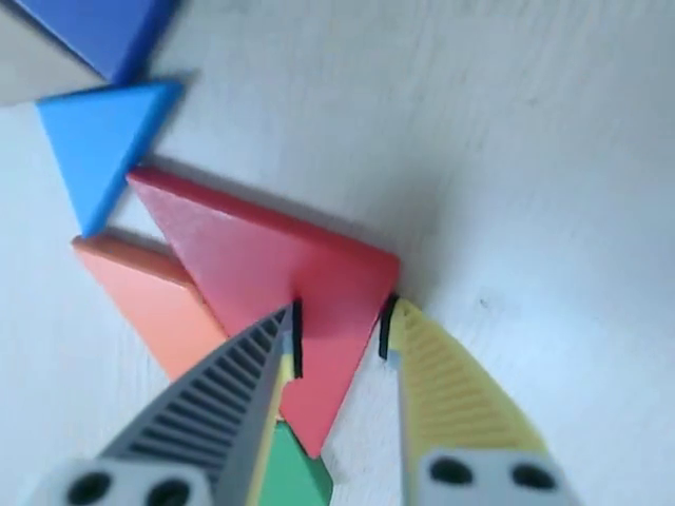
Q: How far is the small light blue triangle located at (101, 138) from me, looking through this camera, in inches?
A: 4.7 inches
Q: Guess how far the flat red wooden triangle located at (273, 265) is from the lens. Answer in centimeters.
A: 12.3 centimeters
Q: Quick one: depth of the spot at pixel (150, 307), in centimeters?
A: 13.7 centimeters
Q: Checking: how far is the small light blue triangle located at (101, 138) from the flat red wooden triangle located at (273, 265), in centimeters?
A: 5.3 centimeters
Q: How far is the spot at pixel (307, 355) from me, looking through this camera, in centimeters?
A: 13.3 centimeters
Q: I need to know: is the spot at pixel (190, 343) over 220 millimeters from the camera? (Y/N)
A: N
